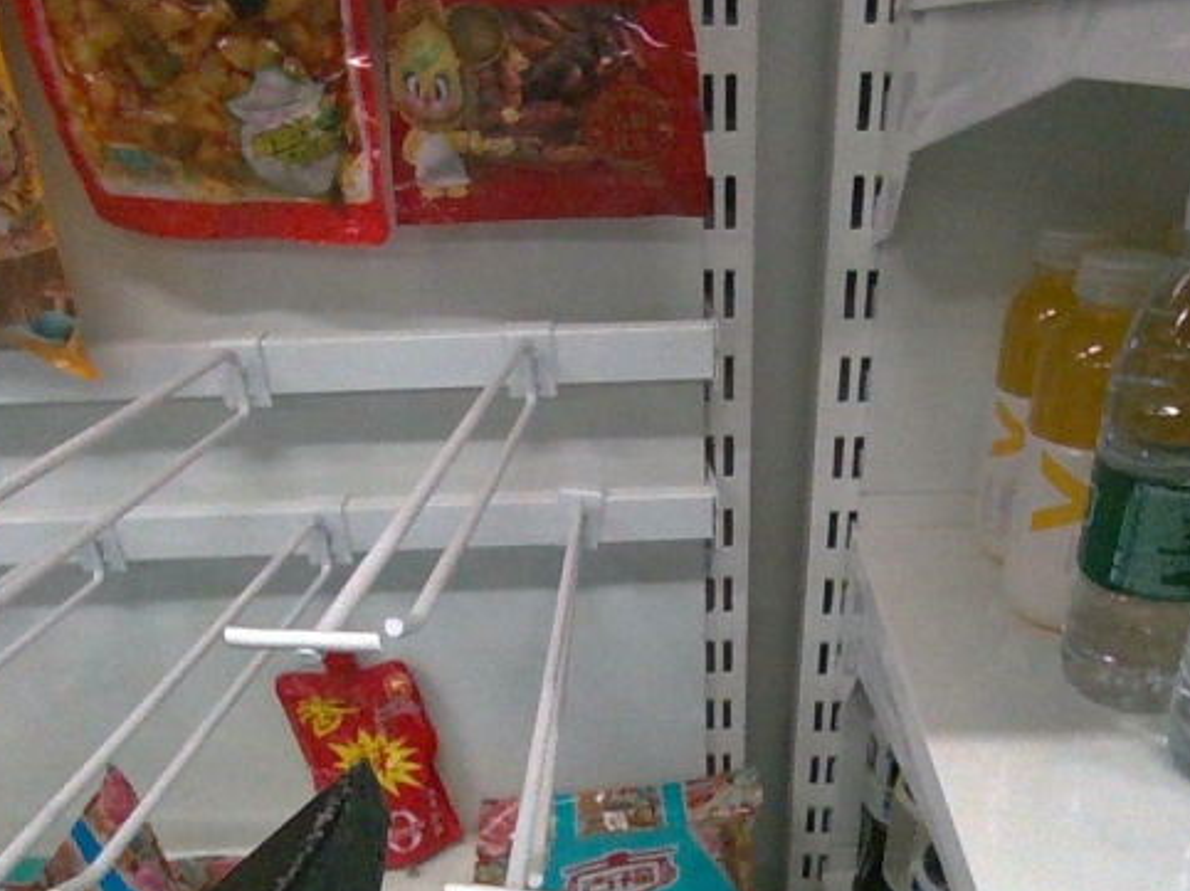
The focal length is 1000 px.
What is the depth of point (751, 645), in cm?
67.2
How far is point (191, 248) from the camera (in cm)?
49.7
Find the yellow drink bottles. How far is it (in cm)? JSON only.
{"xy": [1048, 430], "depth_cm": 46.1}
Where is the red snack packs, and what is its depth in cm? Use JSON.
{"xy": [541, 85], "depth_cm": 42.8}
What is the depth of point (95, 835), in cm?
43.3
